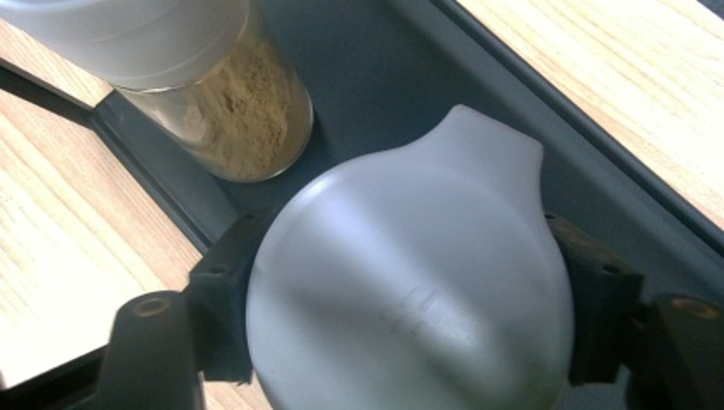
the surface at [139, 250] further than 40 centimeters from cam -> no
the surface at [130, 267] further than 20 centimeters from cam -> yes
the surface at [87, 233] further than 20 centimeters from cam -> yes
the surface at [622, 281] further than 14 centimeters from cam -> no
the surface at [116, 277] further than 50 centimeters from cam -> no
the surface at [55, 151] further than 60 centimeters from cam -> no
